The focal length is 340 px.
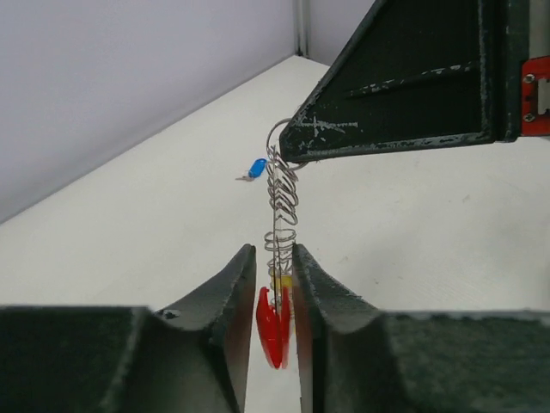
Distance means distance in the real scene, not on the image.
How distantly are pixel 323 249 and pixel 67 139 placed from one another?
19.37 inches

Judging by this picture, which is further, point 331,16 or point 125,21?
point 331,16

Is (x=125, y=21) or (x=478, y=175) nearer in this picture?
(x=478, y=175)

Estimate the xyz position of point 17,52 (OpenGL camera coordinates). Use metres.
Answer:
(-0.379, 0.232, -0.491)

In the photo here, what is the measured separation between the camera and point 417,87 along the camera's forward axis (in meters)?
0.12

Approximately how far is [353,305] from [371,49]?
9.4cm

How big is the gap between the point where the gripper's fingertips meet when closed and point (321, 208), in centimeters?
36.3

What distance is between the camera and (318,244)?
0.46 metres

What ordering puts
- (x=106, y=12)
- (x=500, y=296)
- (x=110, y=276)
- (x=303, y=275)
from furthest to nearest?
1. (x=106, y=12)
2. (x=110, y=276)
3. (x=500, y=296)
4. (x=303, y=275)

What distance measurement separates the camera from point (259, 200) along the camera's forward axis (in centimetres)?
53.0

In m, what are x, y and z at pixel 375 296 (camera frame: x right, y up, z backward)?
(0.121, -0.104, -0.404)

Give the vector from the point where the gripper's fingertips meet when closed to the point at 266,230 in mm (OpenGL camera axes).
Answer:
(-12, -11, -341)

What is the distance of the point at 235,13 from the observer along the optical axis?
0.71m

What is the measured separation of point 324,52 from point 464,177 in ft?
1.68

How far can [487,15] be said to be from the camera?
9.7 centimetres

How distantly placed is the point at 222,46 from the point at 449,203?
56.0 cm

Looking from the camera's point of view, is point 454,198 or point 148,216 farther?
point 148,216

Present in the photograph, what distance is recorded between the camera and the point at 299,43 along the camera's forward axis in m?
0.87

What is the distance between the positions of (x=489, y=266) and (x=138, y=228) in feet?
1.61

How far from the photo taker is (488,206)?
0.47 meters

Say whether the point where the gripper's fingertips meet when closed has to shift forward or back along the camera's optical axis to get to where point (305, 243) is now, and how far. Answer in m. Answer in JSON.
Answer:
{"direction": "forward", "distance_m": 0.317}

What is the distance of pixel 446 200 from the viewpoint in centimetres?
48.8

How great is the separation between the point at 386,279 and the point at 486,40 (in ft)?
1.17

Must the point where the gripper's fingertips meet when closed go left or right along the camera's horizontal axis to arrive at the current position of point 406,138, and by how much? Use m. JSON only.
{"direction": "right", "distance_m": 0.047}

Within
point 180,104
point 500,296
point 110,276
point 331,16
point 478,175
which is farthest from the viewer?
point 331,16

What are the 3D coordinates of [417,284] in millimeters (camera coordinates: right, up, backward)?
(173, -90, -408)

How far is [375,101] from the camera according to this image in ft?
0.42
